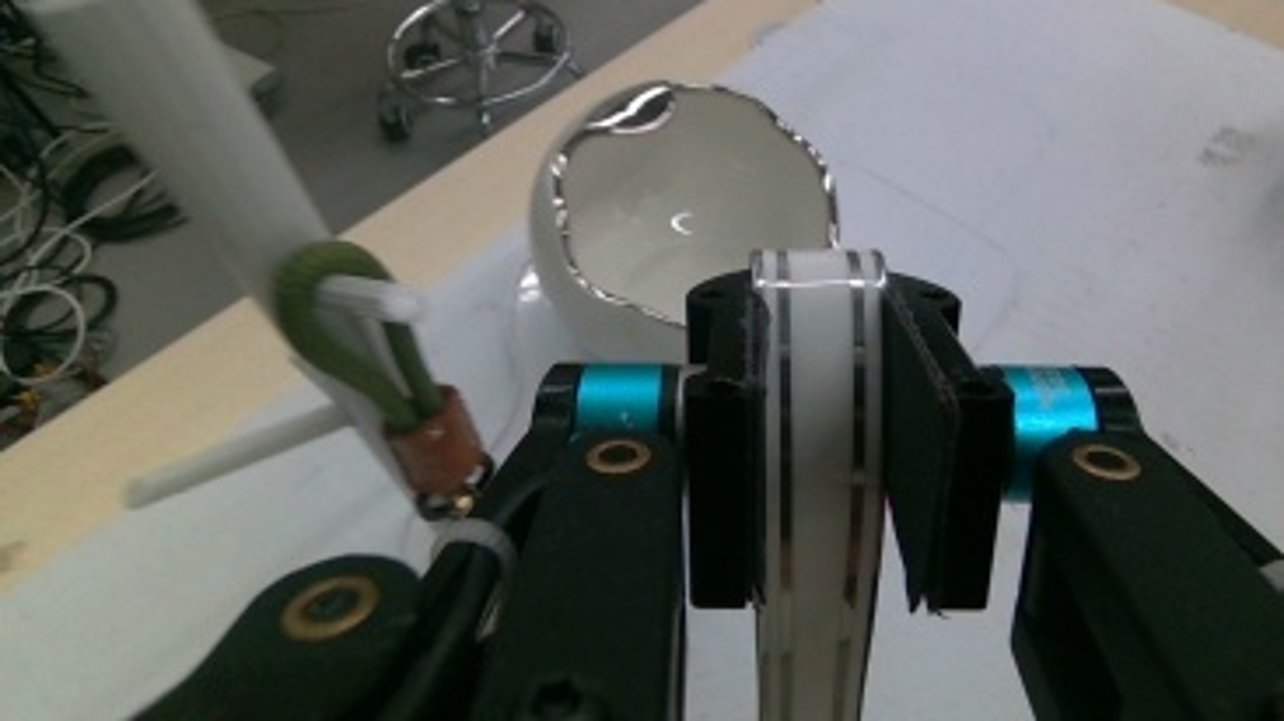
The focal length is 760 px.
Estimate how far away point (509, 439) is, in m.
0.340
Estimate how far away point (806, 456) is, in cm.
8.3
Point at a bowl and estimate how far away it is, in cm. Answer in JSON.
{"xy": [683, 183], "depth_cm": 37.5}
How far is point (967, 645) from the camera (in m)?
0.306
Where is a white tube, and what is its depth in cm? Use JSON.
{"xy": [120, 19], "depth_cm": 11.0}
